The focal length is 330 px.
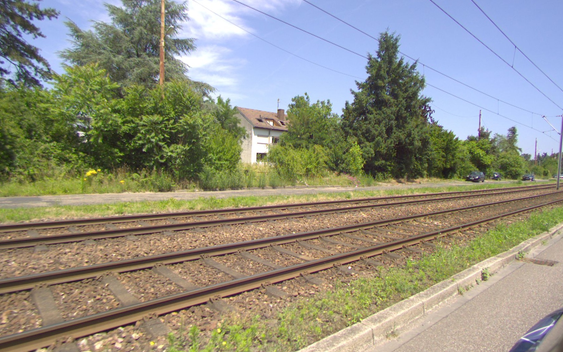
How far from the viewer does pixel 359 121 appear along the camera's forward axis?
33968mm

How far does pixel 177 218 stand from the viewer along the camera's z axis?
28.0ft

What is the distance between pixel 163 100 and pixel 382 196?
1215cm

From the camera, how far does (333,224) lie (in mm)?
8561

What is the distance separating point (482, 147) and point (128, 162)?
57.0m

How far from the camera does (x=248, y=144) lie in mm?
52655

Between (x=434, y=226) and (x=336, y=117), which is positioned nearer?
(x=434, y=226)

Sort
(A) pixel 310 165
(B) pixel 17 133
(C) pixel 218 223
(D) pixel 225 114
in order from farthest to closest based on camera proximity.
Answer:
(D) pixel 225 114 → (A) pixel 310 165 → (B) pixel 17 133 → (C) pixel 218 223

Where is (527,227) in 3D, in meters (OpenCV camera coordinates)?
(5.89, 1.19, 8.24)

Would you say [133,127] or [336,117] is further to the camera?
[336,117]

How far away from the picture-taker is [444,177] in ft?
160

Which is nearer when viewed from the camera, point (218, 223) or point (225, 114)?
point (218, 223)

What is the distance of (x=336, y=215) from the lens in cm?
982

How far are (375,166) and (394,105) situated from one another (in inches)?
242

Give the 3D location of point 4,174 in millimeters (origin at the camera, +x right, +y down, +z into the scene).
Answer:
(-11239, -55, 12908)

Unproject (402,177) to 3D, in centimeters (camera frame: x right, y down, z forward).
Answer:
(1288, 13, 3591)

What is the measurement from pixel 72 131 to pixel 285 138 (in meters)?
27.5

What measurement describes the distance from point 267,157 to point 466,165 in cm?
3713

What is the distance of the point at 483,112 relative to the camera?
2287 inches

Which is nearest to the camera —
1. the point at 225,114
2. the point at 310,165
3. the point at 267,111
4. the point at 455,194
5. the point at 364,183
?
the point at 455,194

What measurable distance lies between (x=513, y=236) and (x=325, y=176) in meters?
19.0

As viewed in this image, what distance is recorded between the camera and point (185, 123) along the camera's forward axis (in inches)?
634

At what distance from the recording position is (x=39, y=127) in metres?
14.8
